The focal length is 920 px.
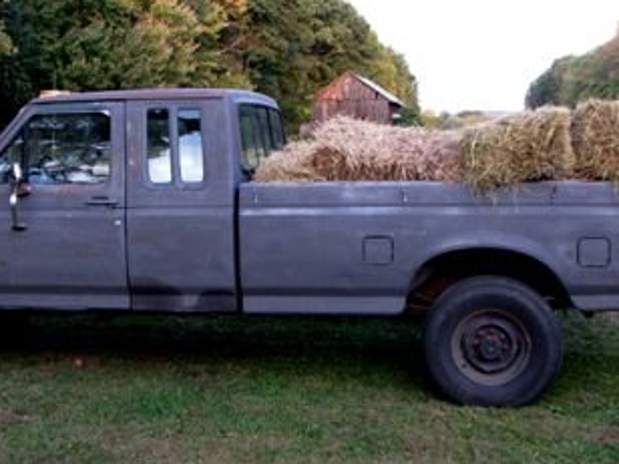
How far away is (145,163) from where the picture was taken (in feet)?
20.1

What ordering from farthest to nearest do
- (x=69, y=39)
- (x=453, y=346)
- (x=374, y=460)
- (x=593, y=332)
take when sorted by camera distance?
1. (x=69, y=39)
2. (x=593, y=332)
3. (x=453, y=346)
4. (x=374, y=460)

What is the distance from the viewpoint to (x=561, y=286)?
18.9 ft

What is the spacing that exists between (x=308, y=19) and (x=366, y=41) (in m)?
17.7

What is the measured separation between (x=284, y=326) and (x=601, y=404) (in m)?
2.98

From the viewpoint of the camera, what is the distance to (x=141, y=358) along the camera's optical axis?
22.8ft

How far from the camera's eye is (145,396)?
19.5 ft

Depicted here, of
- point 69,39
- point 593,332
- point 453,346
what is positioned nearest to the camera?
point 453,346

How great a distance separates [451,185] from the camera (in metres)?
5.74

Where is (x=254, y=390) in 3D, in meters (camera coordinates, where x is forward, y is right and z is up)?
(6.12, -0.37, -1.06)

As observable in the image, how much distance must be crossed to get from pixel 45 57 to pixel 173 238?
24965mm

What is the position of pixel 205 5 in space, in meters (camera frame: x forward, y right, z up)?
(40.04, -4.51, 9.85)

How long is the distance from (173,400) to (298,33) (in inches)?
2114

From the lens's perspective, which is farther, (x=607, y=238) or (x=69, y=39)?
(x=69, y=39)

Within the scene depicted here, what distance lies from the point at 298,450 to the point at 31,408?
6.01 ft

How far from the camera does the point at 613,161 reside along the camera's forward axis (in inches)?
222

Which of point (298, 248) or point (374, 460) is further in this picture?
point (298, 248)

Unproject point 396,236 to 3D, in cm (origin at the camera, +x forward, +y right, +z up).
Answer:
(576, 54, -3)

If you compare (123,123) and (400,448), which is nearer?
(400,448)

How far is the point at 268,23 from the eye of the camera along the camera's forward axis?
5441cm

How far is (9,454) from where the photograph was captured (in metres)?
4.90

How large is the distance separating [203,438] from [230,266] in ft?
3.99

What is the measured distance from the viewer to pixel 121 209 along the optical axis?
19.9 feet
